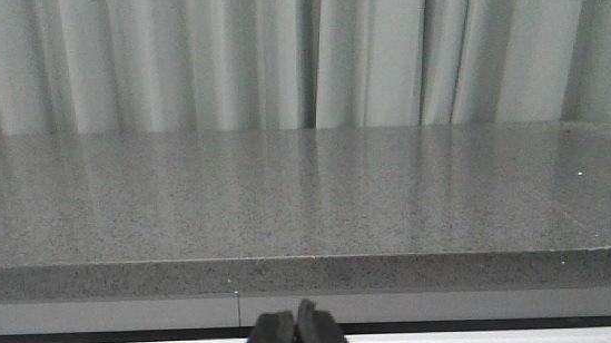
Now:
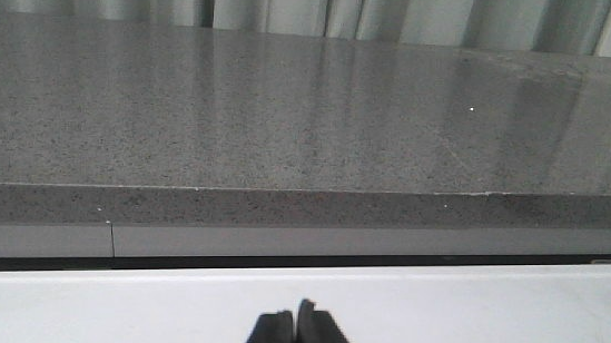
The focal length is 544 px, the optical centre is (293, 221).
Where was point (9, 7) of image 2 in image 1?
[144, 128]
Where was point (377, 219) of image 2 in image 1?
[492, 279]
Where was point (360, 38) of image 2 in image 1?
[455, 122]
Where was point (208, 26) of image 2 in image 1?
[311, 127]
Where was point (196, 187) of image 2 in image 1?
[313, 256]
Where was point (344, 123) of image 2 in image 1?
[448, 194]
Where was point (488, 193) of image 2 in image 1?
[607, 247]
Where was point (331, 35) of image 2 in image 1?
[426, 123]
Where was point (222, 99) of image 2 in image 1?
[329, 184]
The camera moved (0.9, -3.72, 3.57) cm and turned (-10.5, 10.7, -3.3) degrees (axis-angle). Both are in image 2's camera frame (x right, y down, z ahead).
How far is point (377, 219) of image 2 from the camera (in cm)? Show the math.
Same point in image 1: (492, 279)
Lens distortion: small
With the camera's turn undone = (492, 279) rotated by (10.5, -10.7, 3.3) degrees = (382, 186)
Parallax in y = 186 - 219 = -33 px
Pixels from centre = 186 - 221 = -35 px
Depth = (focal length * move down - pixels from centre * move ahead) / parallax = (544 * (-3.72) - (-35) * 3.57) / (-33) = (-2023.68 - (-124.95)) / (-33) = -1898.73 / (-33) = 57.5 cm
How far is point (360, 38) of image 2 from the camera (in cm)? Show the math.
Same point in image 1: (455, 122)
Lens distortion: small
With the camera's turn undone = (455, 122) rotated by (10.5, -10.7, 3.3) degrees = (362, 27)
Parallax in y = 27 - 38 = -11 px
Pixels from centre = 27 - 221 = -194 px
Depth = (focal length * move down - pixels from centre * move ahead) / parallax = (544 * (-3.72) - (-194) * 3.57) / (-11) = (-2023.68 - (-692.58)) / (-11) = -1331.1 / (-11) = 121.0 cm
